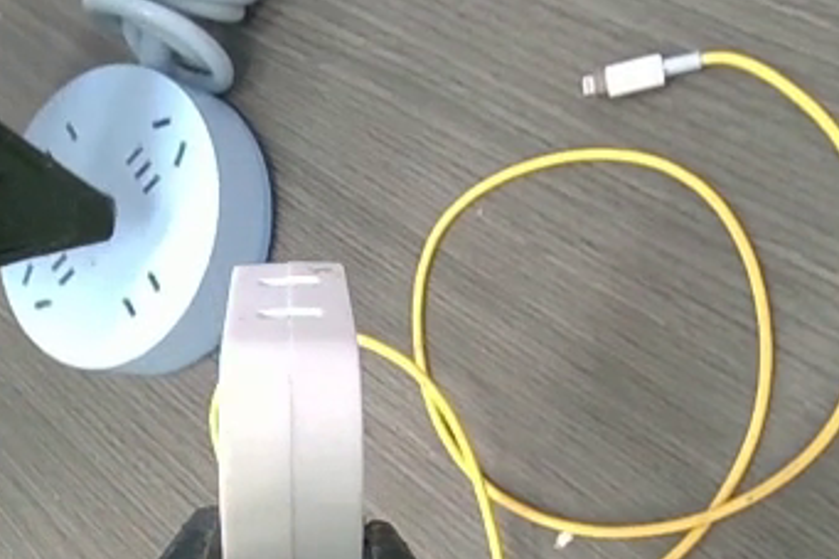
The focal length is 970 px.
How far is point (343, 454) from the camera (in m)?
0.111
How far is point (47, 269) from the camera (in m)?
0.326
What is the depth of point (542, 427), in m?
0.264
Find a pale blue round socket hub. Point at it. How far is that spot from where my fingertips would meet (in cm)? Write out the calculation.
Where the fingertips would meet: pixel (303, 539), depth: about 14.9 cm
Pale blue round socket hub: pixel (134, 301), depth: about 30.6 cm
Forward = object depth - fingertip depth = 30.6 - 14.9 = 15.7 cm
Right of the fingertips: about -5.6 cm
Down from the fingertips: about -5.6 cm
Distance = sqrt(forward^2 + right^2 + down^2) = sqrt(15.7^2 + (-5.6)^2 + (-5.6)^2) = 17.6 cm
